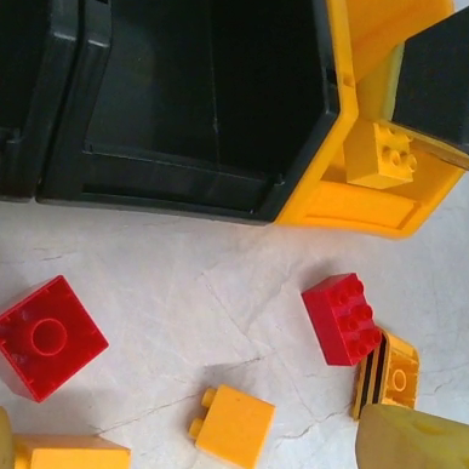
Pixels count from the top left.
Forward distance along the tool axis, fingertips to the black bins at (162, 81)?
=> Close to 0.21m.
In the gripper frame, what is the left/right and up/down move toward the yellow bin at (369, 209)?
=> You'd move 0.11m right and 0.03m down.
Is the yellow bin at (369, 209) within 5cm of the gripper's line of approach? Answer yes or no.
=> No
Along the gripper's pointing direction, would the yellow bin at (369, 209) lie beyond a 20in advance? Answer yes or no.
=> No
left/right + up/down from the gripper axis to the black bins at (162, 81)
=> You'd move 0.01m left and 0.04m up.
